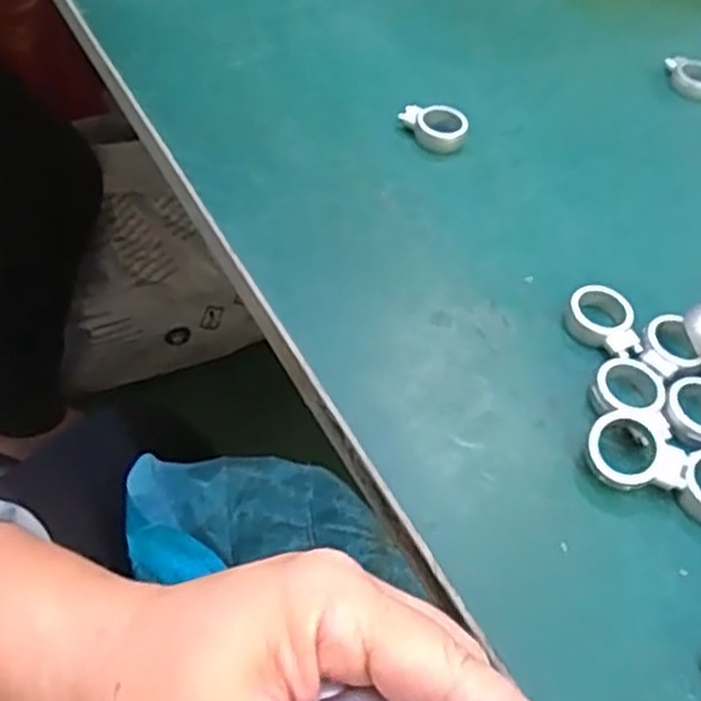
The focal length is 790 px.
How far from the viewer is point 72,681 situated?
21.0 centimetres

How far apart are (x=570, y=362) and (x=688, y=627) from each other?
0.101 m

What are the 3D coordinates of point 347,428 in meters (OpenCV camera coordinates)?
(-0.001, 0.027, 0.282)

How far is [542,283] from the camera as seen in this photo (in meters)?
0.333

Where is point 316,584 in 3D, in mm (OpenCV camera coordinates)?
(-8, 58, 207)

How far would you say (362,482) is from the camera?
284 millimetres

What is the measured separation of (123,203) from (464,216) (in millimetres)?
625

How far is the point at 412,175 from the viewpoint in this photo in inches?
14.57

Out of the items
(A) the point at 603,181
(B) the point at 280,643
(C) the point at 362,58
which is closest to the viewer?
(B) the point at 280,643

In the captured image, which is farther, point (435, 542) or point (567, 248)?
point (567, 248)

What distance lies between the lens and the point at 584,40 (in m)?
0.468

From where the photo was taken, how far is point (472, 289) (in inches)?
12.87

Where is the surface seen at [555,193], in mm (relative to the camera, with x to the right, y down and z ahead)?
(98, -75, 372)

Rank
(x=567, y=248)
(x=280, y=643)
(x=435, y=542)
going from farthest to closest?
(x=567, y=248)
(x=435, y=542)
(x=280, y=643)

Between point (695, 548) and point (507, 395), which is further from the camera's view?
point (507, 395)

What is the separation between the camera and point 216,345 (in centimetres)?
107.3

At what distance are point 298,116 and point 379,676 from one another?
0.898 ft

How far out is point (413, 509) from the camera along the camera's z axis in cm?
26.7

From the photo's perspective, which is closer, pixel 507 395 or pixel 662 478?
pixel 662 478

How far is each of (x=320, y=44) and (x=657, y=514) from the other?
30.4cm

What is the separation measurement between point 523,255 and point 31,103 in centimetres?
54.8

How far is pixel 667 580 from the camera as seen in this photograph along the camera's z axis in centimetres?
26.0

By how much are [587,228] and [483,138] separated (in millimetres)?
73
